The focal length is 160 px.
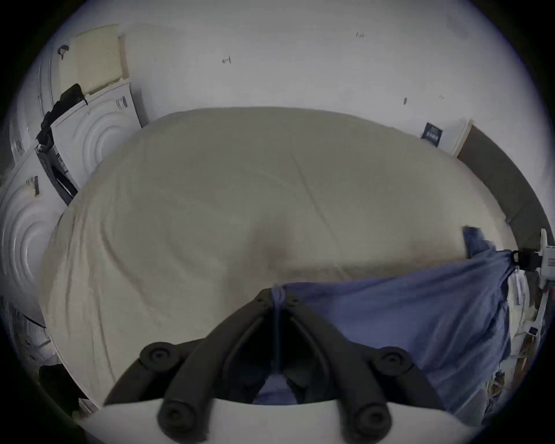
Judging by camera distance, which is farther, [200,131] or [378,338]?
[200,131]

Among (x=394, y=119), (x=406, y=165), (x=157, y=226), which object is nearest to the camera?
(x=157, y=226)

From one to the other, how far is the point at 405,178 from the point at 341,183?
0.209 m

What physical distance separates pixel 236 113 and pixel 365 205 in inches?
25.08

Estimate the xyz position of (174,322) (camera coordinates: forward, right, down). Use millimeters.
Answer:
(141, -119, 115)

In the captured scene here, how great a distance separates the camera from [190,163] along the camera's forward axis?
32.3 centimetres

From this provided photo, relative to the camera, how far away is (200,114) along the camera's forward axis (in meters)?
0.615

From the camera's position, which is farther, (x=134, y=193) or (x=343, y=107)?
(x=343, y=107)

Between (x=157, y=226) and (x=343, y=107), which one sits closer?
(x=157, y=226)

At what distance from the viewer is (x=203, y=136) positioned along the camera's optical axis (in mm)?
418

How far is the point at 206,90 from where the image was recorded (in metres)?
0.643

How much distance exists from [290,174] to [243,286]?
21.0cm

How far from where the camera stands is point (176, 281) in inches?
6.74

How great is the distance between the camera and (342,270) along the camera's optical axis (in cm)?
18.7

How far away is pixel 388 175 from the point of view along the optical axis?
322 mm

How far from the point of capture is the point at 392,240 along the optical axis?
213 mm

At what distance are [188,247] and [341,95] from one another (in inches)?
36.58

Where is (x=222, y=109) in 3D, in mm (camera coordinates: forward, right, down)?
(661, -275, -565)

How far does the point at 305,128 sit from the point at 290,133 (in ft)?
0.251

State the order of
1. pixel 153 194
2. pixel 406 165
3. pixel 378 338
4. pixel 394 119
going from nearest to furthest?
pixel 378 338 < pixel 153 194 < pixel 406 165 < pixel 394 119

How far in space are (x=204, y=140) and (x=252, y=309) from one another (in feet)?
1.518

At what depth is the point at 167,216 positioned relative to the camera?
9.11 inches

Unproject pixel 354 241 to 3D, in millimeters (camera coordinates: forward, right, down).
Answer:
(212, 107, 26)
